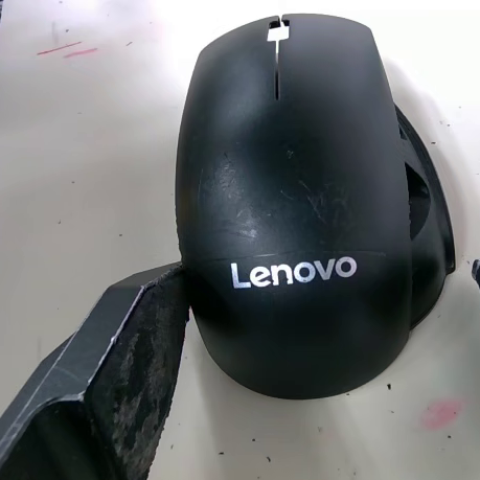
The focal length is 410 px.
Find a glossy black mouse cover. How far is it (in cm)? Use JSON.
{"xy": [300, 166], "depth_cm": 9.3}
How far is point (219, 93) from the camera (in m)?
0.112
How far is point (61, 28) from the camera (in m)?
0.205
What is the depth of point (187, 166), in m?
0.107
